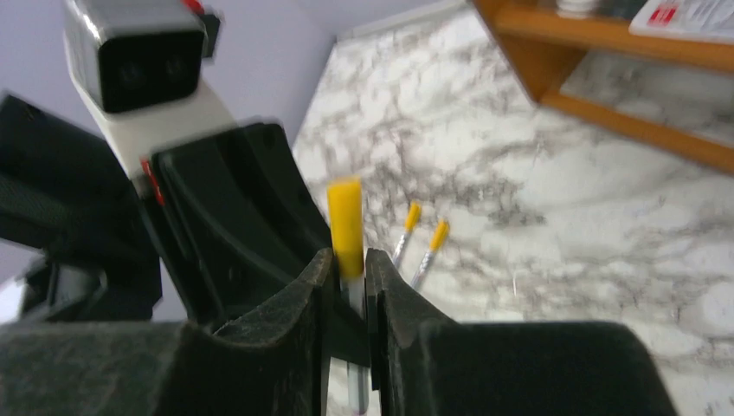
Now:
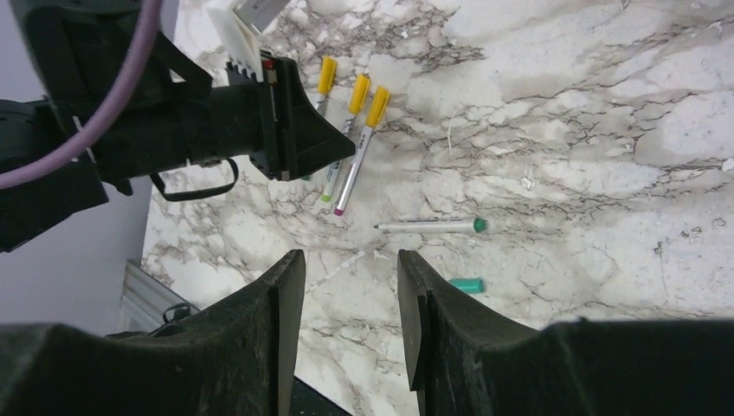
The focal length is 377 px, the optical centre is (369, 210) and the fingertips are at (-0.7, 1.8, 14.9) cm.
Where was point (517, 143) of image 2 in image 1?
[574, 298]
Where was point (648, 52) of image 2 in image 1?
[684, 241]
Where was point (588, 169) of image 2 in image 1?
[638, 329]
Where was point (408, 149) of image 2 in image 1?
[478, 289]
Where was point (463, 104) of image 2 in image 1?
[528, 257]
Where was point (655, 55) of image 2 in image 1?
[689, 244]
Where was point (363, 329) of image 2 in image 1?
out of view
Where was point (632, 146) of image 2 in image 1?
[676, 315]
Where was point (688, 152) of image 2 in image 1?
[727, 326]
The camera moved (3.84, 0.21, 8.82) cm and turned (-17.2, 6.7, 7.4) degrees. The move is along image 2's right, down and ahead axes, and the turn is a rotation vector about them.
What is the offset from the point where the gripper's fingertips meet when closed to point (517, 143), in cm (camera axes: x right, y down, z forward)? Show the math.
Match in image 1: (574, 298)
Lens distortion: small, but the shift is too small to rely on once the turn is undone
Estimated depth ≈ 31.0 cm
Right of the camera = (x - centre x) × depth / focal length = (517 - 369) × 31.0 / 377 = 12.2 cm
Down from the camera = (y - centre y) × depth / focal length = (143 - 210) × 31.0 / 377 = -5.5 cm
Offset = (right, down, depth) - fingertips = (12.2, -5.5, 31.0) - (-0.7, 1.8, 14.9) = (12.9, -7.3, 16.1) cm
Between the fingers? no
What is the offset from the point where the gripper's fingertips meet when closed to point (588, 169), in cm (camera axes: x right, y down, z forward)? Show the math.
Match in image 1: (638, 329)
Lens distortion: small, but the shift is too small to rely on once the turn is undone
Estimated depth ≈ 28.0 cm
Right of the camera = (x - centre x) × depth / focal length = (588 - 369) × 28.0 / 377 = 16.3 cm
Down from the camera = (y - centre y) × depth / focal length = (169 - 210) × 28.0 / 377 = -3.0 cm
Offset = (right, down, depth) - fingertips = (16.3, -3.0, 28.0) - (-0.7, 1.8, 14.9) = (17.0, -4.8, 13.1) cm
Between the fingers? no
